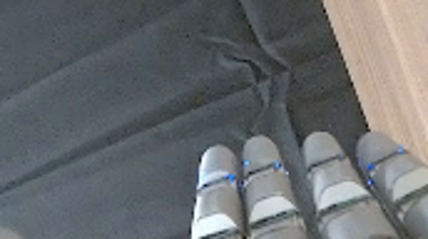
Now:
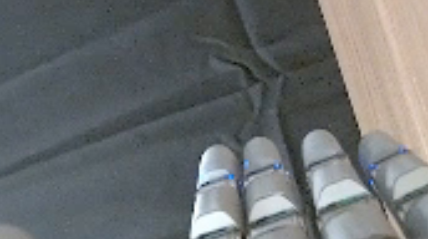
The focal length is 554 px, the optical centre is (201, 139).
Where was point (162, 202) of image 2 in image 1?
[180, 198]
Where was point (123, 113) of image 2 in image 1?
[137, 114]
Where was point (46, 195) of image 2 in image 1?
[67, 197]
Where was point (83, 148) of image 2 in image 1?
[101, 150]
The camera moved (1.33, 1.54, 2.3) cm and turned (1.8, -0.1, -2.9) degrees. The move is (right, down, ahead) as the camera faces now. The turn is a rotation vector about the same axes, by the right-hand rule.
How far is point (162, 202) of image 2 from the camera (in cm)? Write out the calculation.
In image 1: (180, 198)
Lens distortion: small, but non-square pixels can throw off triangulation
Depth ≈ 53.6 cm
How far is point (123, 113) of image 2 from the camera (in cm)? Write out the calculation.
In image 1: (137, 114)
Lens distortion: small
With the camera's turn undone = (137, 114) rotated by (-1.8, 0.1, 2.9) degrees = (139, 128)
Disparity in x = 139 - 123 = 16 px
Pixels from centre = 139 - 201 = -62 px
Depth = (focal length · move right - pixels from centre · move ahead) / disparity = (554 · 1.33 - (-62) · 2.3) / 16 = (736.82 - (-142.6)) / 16 = 879.42 / 16 = 55.0 cm
